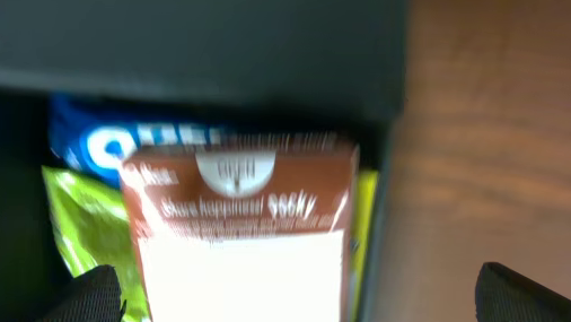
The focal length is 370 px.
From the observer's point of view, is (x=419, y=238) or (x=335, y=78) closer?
(x=335, y=78)

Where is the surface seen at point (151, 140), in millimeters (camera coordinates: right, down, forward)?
(-70, -11, 192)

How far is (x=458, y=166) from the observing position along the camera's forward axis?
0.693ft

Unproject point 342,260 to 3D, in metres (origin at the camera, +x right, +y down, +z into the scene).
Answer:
(0.021, 0.036, 0.132)

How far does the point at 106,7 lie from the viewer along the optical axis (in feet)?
0.512

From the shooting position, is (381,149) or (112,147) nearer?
(381,149)

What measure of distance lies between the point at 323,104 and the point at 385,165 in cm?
3.4

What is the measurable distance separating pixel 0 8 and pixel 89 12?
0.141ft

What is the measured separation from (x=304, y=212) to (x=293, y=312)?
0.042 m

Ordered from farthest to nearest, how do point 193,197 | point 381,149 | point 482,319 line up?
point 381,149 → point 193,197 → point 482,319

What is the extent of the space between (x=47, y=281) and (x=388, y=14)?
0.816 feet

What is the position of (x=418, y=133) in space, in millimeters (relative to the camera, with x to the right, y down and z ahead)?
(77, -16, 212)

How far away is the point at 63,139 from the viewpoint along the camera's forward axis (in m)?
0.207

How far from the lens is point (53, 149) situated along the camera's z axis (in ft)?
0.695

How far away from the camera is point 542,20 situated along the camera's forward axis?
0.633ft

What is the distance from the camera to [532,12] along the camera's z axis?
193mm

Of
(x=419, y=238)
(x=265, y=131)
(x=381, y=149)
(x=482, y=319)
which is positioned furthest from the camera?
(x=419, y=238)

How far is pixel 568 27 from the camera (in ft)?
0.629

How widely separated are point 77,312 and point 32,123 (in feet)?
0.546

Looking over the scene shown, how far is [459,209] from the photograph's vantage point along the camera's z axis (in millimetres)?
215

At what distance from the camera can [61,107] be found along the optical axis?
8.27 inches

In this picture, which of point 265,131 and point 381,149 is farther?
point 265,131

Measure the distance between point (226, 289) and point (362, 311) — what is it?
0.062m
